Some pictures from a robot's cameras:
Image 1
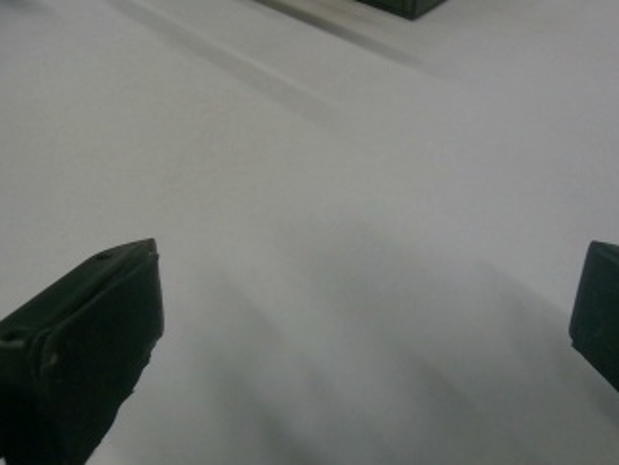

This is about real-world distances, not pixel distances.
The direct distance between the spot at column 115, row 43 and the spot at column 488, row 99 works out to 23.1 cm.
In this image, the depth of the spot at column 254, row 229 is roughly 16.7 cm.
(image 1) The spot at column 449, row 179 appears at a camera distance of 17.4 cm.
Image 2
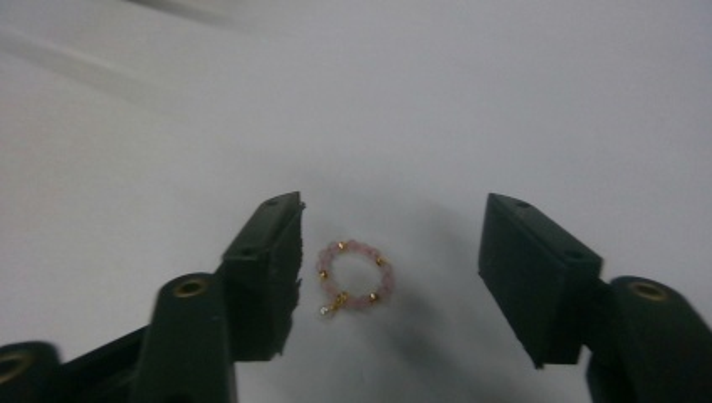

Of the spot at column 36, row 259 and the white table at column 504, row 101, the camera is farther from the white table at column 504, row 101.
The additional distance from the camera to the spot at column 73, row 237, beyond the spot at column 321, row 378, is 3.1 cm.
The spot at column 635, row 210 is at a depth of 14.0 cm.
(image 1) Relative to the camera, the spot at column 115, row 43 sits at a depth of 27.3 cm.
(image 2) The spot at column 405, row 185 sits 15.2 cm from the camera.
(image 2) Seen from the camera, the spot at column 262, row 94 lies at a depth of 18.4 cm.
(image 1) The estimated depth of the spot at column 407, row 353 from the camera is 13.0 cm.
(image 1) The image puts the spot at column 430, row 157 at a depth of 18.3 cm.
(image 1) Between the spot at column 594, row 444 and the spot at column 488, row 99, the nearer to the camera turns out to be the spot at column 594, row 444.
